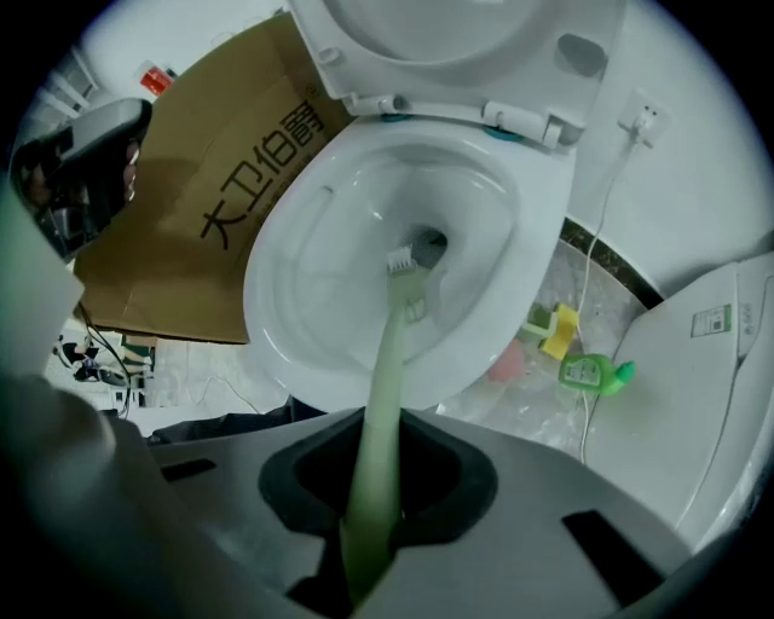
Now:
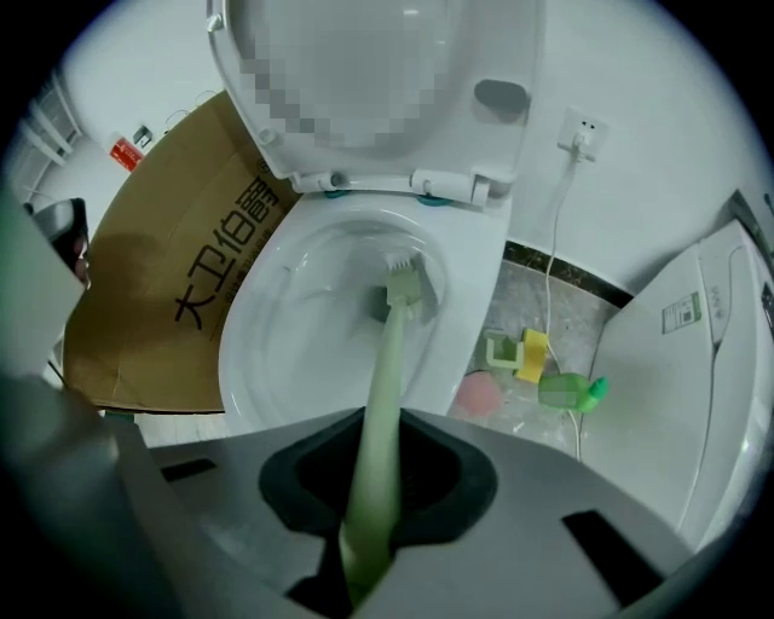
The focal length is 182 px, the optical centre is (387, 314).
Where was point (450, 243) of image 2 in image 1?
[520, 173]
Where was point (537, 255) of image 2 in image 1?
[580, 233]
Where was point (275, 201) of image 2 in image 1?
[320, 127]
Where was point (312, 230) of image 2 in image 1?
[364, 152]
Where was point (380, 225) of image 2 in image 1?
[440, 154]
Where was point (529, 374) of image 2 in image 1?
[555, 349]
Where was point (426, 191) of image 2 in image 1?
[497, 123]
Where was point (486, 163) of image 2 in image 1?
[561, 108]
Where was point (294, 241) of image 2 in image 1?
[343, 161]
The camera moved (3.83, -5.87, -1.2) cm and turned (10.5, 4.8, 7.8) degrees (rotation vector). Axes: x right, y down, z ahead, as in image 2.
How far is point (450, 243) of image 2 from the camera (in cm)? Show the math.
In image 1: (520, 173)
Lens distortion: too large to triangulate
Depth by eye ≈ 18.6 cm
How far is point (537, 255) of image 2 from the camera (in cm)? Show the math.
In image 1: (580, 233)
Lens distortion: too large to triangulate
Depth by eye ≈ 45.8 cm
